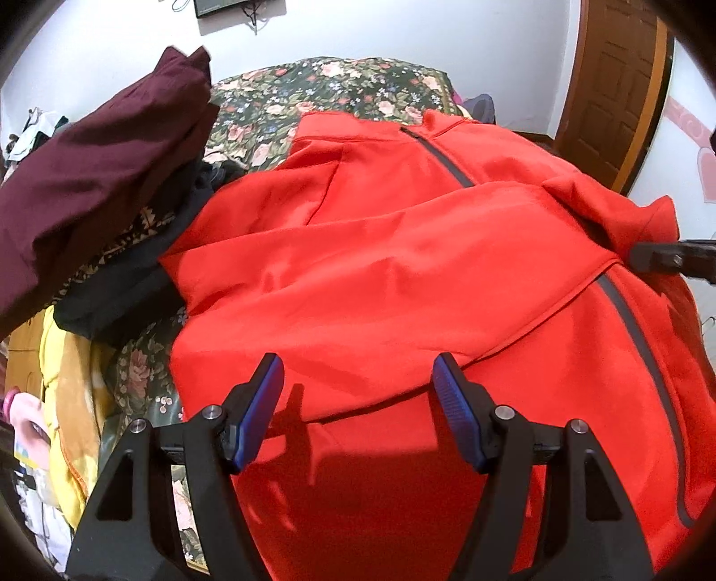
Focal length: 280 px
Which of these two is further from the camera: the point at (498, 435), the point at (168, 111)?
Answer: the point at (168, 111)
Which has the larger depth value, the point at (462, 332) or the point at (219, 339)?
Answer: the point at (219, 339)
Can you tell how far the point at (448, 456) is from the camera?
Answer: roughly 110 mm
how far is the point at (462, 332) from the point at (219, 339) in real life
Answer: roughly 153 mm
Depth estimate for the point at (366, 474), please.
Answer: roughly 112 mm
Please verify whether the lens is less than 60 mm from the point at (423, 351). True or false?
Answer: false
Between the point at (498, 435) and the point at (366, 474), how far is it?
Answer: roughly 77 mm
